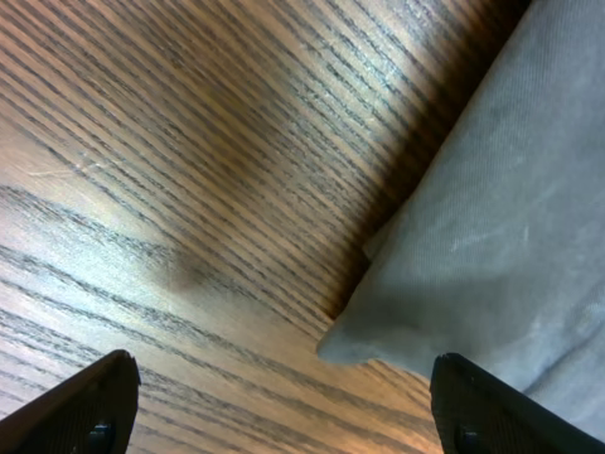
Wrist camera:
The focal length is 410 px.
<question>Whether the grey cloth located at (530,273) is to the gripper's right. True or false?</question>
<answer>True</answer>
<question>From the camera, how far is the grey cloth?</question>
<answer>Estimated at 4.6 in.</answer>
